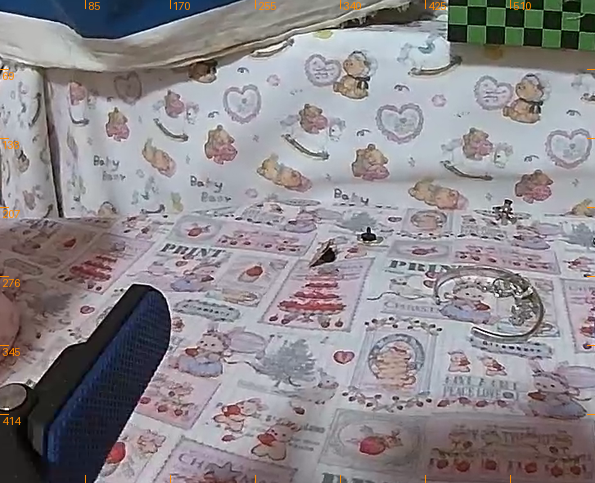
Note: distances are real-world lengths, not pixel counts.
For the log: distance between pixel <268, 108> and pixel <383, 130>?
Looks like 9.6 cm.
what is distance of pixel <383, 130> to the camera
The depth is 38.0 cm.
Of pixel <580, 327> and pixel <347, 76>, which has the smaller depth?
It looks like pixel <580, 327> is nearer.
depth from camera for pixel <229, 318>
About 29.5 cm from the camera.
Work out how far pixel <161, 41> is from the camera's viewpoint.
Looks like 37.3 cm.
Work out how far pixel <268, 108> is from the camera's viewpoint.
Roughly 39.9 cm from the viewpoint.
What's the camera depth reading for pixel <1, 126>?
Depth: 50.3 cm.
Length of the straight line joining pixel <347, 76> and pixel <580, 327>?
About 24.9 cm, straight-line.
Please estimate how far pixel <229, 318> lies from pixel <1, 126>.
Looks like 40.5 cm.
